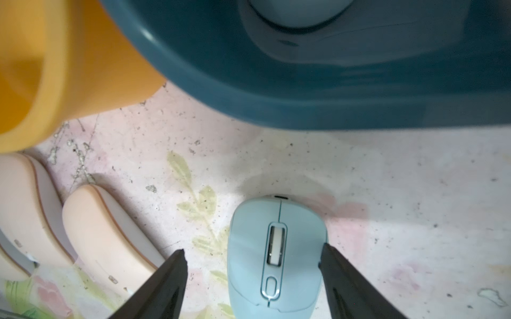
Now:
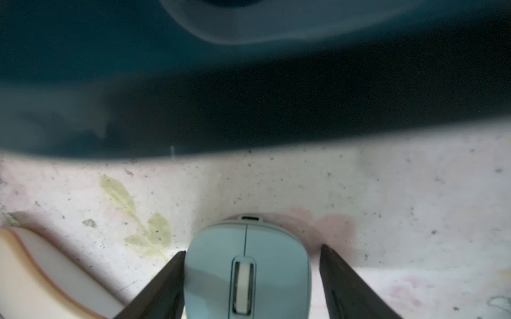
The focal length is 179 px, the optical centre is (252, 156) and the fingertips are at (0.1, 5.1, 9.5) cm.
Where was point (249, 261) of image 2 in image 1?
[282, 226]
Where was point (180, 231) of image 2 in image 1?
[224, 202]
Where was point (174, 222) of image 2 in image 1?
[220, 195]
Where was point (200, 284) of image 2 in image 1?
[242, 241]
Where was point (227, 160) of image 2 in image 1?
[272, 149]
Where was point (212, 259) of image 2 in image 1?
[252, 223]
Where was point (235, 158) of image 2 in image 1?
[279, 148]
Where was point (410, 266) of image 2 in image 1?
[412, 253]
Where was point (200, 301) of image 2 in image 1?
[241, 254]
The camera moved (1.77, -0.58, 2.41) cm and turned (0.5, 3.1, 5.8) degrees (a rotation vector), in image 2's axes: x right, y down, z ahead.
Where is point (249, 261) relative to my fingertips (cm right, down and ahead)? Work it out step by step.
Same point in image 1: (282, 226)
Lens distortion: small
Without the rotation = (282, 226) rotated by (-0.5, -3.1, -5.8) degrees = (279, 224)
Shift in y = 224 − 261 = -37 px
Pixels from centre = 224 − 156 = 68 px
Depth = (focal length × move down − pixels from centre × move ahead) / shift = (179 × (-0.58) − 68 × 2.41) / (-37) = (-103.82 − 163.88) / (-37) = -267.7 / (-37) = 7.2 cm
Right of the camera ≈ -0.1 cm
Down from the camera ≈ 4.0 cm
Offset = (right, down, depth) − fingertips = (-0.1, 4.0, 7.2) − (0.1, 5.1, 9.5) = (-0.2, -1.1, -2.3) cm
Between the fingers? no
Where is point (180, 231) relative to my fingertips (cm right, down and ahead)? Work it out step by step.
Same point in image 1: (224, 202)
Lens distortion: small
Without the rotation = (224, 202) rotated by (-0.5, -3.1, -5.8) degrees = (219, 207)
Shift in x = 219 − 180 = 39 px
Pixels from centre = 219 − 252 = -33 px
Depth = (focal length × move right − pixels from centre × move ahead) / shift = (179 × 1.77 − (-33) × 2.41) / 39 = (316.83 − (-79.53)) / 39 = 396.36 / 39 = 10.2 cm
Right of the camera ≈ -4.1 cm
Down from the camera ≈ 4.0 cm
Offset = (right, down, depth) − fingertips = (-4.1, 4.0, 10.2) − (0.1, 5.1, 9.5) = (-4.2, -1.1, 0.7) cm
Between the fingers? maybe
